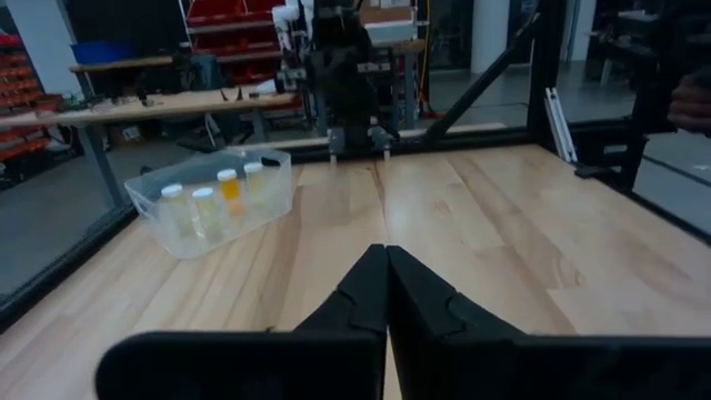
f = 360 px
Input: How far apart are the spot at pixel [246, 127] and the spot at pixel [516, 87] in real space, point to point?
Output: About 3.48m
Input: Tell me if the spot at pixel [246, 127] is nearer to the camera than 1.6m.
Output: No
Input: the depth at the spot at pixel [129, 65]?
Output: About 3.92m
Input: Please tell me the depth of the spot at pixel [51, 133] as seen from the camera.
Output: About 3.97m
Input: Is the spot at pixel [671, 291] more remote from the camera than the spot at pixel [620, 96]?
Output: No
